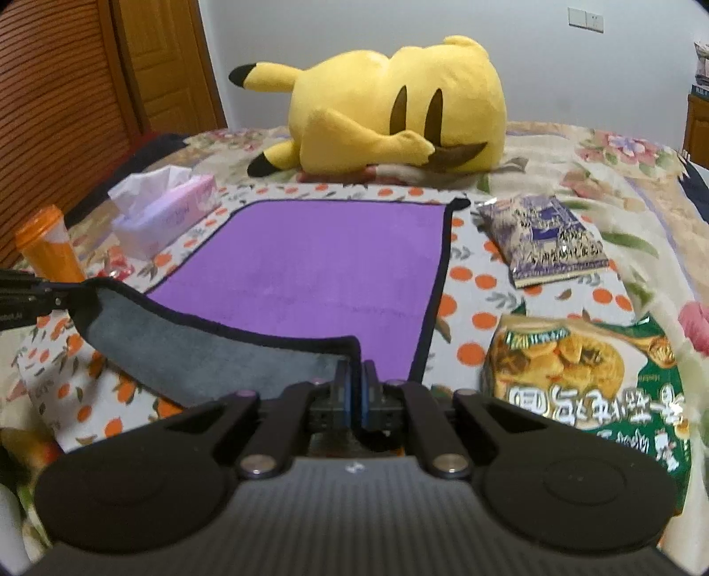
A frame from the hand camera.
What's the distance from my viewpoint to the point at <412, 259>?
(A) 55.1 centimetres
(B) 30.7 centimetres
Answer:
B
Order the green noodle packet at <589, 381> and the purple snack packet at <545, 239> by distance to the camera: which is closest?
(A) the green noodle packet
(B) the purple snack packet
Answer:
A
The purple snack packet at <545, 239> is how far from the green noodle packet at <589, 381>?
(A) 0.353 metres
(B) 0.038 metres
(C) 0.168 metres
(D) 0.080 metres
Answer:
C
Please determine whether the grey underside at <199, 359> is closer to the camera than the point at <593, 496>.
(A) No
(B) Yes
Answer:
A
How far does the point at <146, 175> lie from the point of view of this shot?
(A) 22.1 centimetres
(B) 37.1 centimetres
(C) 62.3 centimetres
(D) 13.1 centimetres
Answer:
B
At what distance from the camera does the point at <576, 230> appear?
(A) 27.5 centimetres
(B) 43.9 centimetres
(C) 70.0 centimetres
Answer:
A
